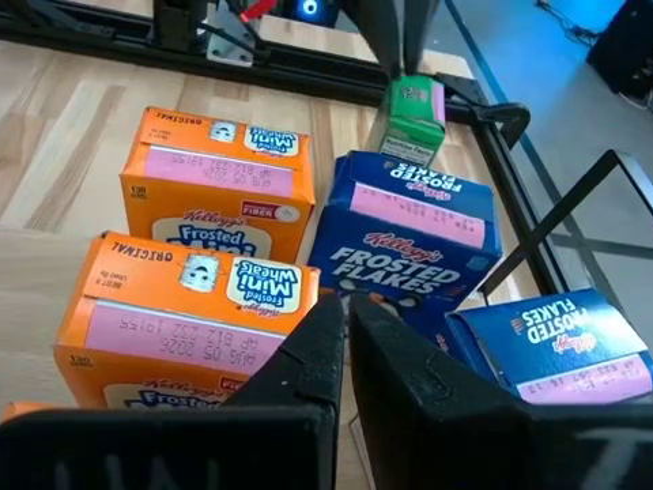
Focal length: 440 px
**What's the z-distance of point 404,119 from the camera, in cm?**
Maybe 30.9 centimetres.

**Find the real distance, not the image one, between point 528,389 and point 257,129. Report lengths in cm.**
Around 13.7 centimetres, point to point.

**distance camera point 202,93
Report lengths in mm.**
Approximately 472 millimetres.

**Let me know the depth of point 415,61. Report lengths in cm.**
16.0 centimetres.

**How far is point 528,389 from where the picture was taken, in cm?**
The depth is 13.6 centimetres.

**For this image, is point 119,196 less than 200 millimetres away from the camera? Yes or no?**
No

